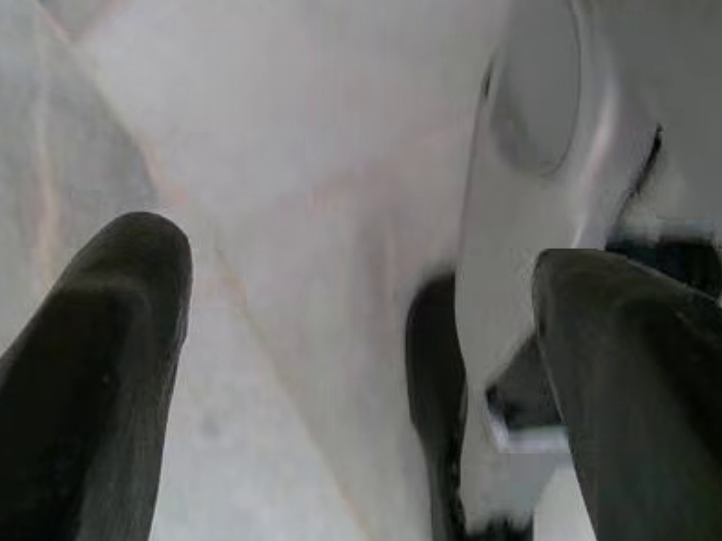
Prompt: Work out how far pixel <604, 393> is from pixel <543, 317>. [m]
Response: 0.019 m.

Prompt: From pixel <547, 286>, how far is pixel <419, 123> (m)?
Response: 0.447 m.

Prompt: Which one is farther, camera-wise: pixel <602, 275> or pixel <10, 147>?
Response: Pixel <10, 147>.

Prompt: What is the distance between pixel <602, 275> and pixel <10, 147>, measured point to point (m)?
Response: 0.530 m.

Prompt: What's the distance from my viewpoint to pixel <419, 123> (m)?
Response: 0.535 m.

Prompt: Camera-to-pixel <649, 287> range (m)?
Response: 0.083 m.

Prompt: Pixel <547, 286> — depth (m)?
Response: 0.101 m.

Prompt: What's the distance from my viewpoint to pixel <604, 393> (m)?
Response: 0.085 m.

